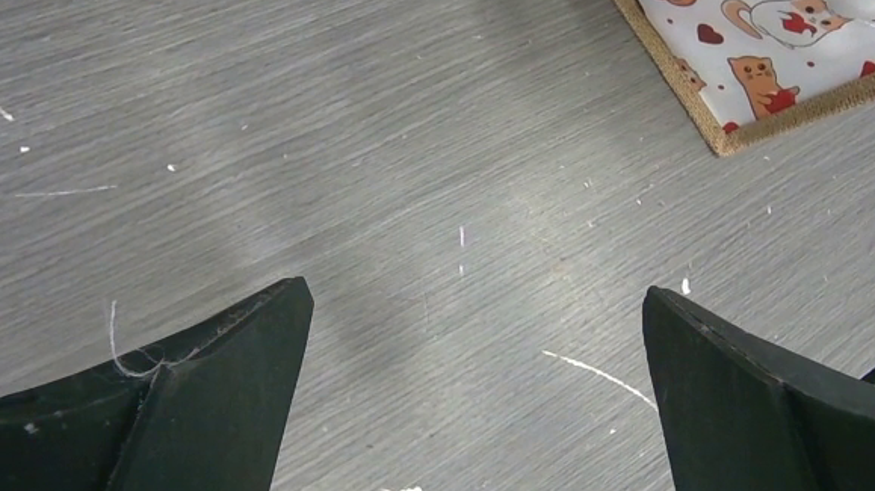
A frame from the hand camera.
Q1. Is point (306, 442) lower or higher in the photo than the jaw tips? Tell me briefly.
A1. In the photo, point (306, 442) appears lower than the jaw tips.

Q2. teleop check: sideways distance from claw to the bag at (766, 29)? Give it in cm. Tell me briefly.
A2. 13.4 centimeters right or so.

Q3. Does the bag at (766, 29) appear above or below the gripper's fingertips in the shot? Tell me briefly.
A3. In the shot, the bag at (766, 29) is above the gripper's fingertips.

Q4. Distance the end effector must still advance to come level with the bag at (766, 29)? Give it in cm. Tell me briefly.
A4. Approximately 16.4 centimeters.

